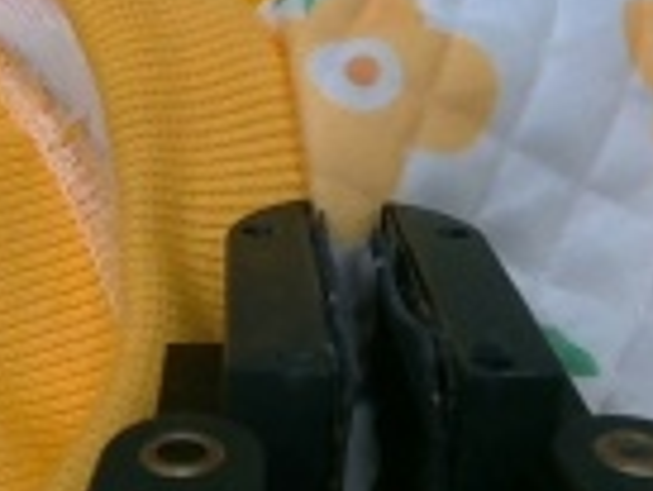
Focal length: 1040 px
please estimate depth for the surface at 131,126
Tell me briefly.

It's roughly 9.1 cm from the lens.

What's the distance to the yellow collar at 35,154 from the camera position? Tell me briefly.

Close to 9.8 cm.

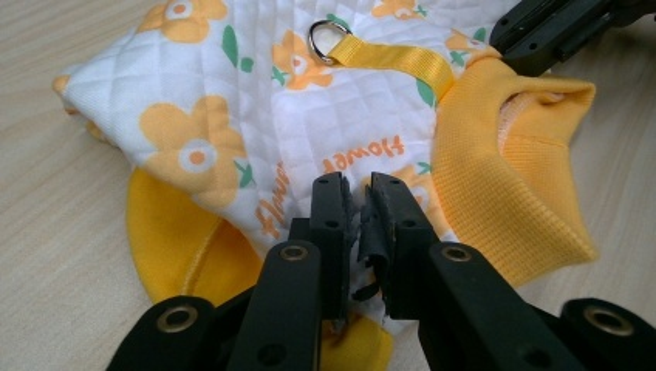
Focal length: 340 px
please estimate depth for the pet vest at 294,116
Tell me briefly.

It's roughly 10.9 cm from the lens.

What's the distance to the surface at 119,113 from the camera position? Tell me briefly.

Close to 7.8 cm.

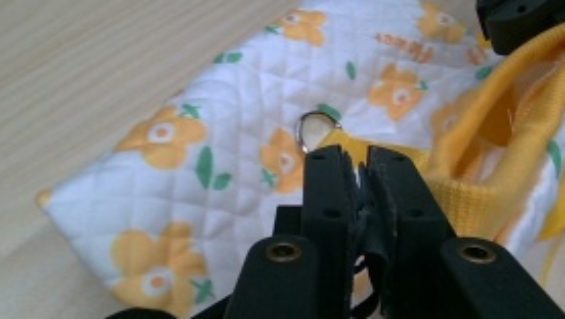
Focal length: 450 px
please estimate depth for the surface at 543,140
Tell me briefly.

It's roughly 10.5 cm from the lens.

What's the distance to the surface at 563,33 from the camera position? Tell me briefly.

Close to 13.1 cm.

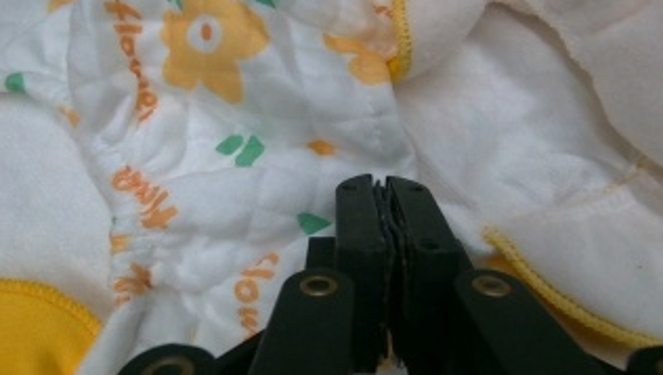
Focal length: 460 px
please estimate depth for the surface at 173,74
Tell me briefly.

It's roughly 10.0 cm from the lens.

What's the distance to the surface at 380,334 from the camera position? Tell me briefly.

Close to 7.6 cm.

